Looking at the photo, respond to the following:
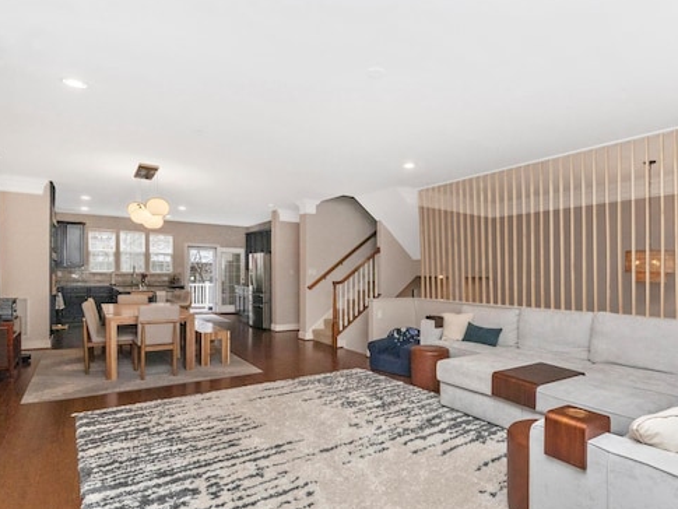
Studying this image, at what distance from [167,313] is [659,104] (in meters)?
5.17

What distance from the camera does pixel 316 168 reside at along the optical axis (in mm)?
5632

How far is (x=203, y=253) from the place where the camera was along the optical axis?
12.5 metres

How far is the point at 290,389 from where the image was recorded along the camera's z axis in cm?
438

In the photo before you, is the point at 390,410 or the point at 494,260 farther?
the point at 494,260

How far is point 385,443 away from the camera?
2.91 meters

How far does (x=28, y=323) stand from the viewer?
6911 millimetres

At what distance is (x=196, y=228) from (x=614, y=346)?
10.7m

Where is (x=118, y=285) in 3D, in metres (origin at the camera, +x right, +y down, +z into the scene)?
(-5.28, 0.80, 10.81)

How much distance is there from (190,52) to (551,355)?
3817 mm

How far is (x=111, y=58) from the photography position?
286cm

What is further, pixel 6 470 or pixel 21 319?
pixel 21 319

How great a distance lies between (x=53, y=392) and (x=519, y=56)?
5.05 meters

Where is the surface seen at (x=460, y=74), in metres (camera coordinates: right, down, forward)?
(0.83, -1.21, 2.91)

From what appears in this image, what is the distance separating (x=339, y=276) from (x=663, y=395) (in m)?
6.44

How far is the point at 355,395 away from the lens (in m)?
4.12

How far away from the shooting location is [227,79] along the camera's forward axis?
309cm

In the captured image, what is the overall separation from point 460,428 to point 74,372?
455 centimetres

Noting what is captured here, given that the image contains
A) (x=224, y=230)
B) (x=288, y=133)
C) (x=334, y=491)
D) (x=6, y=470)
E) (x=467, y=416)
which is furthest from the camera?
(x=224, y=230)

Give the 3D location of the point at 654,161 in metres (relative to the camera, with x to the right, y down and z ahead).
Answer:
(3.60, -1.05, 4.62)

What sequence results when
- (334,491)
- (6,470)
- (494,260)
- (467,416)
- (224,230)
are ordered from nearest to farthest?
(334,491)
(6,470)
(467,416)
(494,260)
(224,230)

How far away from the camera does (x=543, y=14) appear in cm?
219
